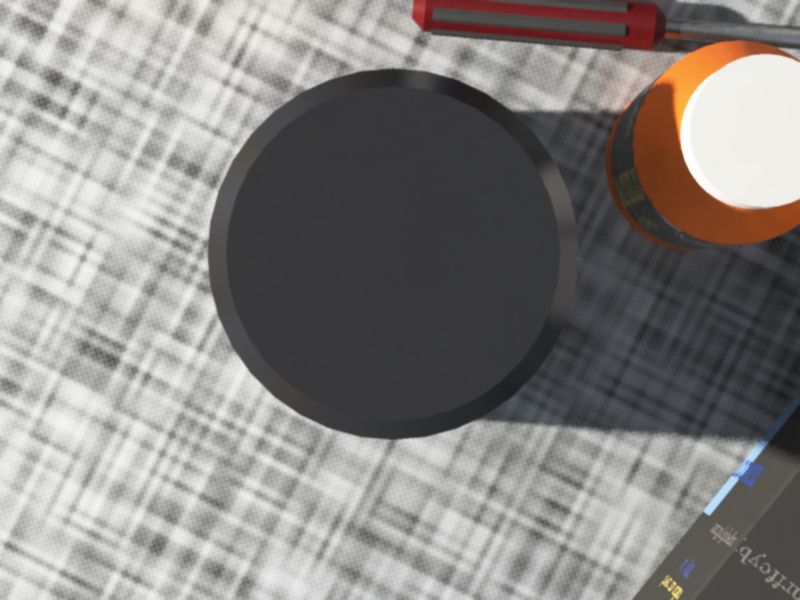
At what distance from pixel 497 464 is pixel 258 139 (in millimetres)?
140

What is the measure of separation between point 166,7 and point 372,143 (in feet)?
0.421

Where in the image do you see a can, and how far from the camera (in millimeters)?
(393, 254), 452 millimeters

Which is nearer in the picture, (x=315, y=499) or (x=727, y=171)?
(x=727, y=171)

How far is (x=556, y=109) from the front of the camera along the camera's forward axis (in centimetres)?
56.2

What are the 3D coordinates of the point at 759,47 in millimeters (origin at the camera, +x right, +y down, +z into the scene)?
(75, -53, 480)

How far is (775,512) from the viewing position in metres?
0.500

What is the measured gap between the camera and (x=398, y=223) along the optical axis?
0.452 meters

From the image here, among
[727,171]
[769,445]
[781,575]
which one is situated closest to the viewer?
[727,171]

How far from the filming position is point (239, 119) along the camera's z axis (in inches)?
22.12

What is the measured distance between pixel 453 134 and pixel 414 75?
1.4 cm

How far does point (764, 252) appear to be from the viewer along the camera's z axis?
1.843ft

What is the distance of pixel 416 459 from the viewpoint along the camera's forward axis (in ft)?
1.844

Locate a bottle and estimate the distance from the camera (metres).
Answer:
(711, 149), 0.450 metres

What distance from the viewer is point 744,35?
1.814ft

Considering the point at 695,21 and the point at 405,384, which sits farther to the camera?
the point at 695,21

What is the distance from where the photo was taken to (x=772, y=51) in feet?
1.574

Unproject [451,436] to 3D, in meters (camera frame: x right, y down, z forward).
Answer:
(0.013, 0.034, 0.562)

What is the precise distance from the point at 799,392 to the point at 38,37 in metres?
0.206
